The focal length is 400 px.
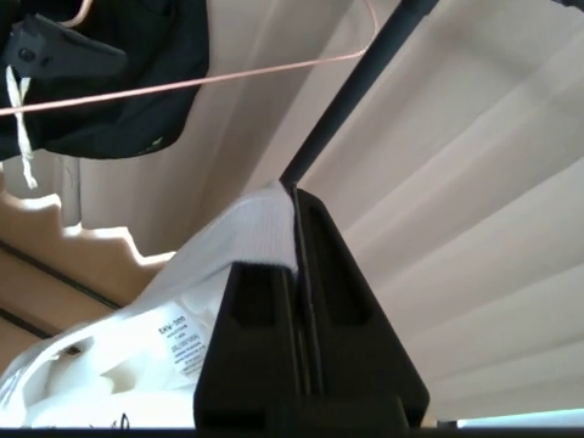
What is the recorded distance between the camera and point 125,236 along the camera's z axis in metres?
1.332

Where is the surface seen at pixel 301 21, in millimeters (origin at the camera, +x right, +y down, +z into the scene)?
(13, -309, 624)

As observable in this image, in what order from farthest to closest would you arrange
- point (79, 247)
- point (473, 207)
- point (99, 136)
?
point (79, 247), point (473, 207), point (99, 136)

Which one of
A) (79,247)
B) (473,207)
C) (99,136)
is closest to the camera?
(99,136)

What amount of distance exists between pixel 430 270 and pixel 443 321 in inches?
8.48

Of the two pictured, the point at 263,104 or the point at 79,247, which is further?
the point at 79,247

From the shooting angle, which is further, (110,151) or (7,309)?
(7,309)

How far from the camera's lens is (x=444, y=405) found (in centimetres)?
143.1

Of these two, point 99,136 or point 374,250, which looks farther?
point 374,250

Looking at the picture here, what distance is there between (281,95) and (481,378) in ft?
3.335

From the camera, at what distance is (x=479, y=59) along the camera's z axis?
0.568 m

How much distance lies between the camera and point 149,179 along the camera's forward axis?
3.343 feet

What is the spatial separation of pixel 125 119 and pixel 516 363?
1.095 meters

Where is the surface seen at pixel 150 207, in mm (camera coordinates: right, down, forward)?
(-404, -32, 1099)

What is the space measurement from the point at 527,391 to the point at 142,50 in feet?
4.156

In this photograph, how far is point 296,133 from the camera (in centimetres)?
76.3

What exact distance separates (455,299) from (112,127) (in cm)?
83.9

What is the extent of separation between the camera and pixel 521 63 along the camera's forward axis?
0.552 m

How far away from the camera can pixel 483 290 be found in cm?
91.3

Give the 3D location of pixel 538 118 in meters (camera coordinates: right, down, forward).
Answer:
(0.348, -0.143, 0.595)

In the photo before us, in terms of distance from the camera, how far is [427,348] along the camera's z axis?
1202mm

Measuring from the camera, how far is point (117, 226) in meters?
1.307

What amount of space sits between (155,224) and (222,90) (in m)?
0.554
